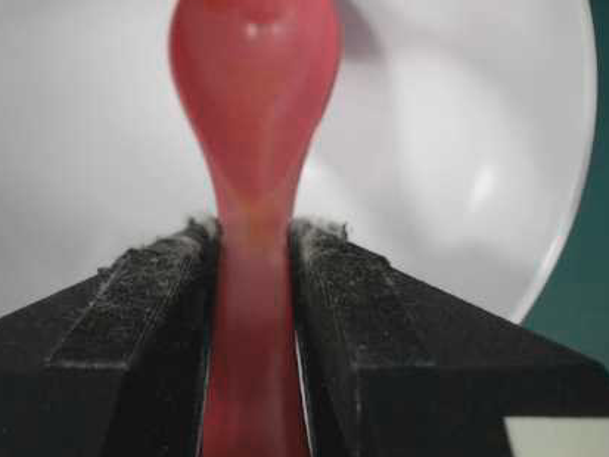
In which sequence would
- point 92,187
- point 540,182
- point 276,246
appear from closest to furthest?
point 276,246 < point 540,182 < point 92,187

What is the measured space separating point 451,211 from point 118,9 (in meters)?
0.096

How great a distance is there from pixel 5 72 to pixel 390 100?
93mm

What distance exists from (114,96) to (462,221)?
3.66 inches

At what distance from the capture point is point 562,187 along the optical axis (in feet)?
0.601

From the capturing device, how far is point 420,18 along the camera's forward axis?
0.223 metres

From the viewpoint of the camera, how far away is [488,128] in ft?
0.681

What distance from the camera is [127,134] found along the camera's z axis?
0.241 m

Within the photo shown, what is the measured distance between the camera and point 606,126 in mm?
248

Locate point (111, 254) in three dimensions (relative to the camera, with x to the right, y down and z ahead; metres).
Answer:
(-0.048, 0.006, 0.238)

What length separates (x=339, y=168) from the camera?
238 mm

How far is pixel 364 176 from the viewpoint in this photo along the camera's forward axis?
235mm

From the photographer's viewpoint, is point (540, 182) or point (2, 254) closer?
point (540, 182)

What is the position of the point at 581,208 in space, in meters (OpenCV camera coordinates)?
(0.072, -0.005, 0.251)

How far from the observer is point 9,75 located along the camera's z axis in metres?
0.227

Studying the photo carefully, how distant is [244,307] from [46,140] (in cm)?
10.0

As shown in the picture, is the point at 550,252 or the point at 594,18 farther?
the point at 594,18

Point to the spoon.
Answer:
(252, 72)
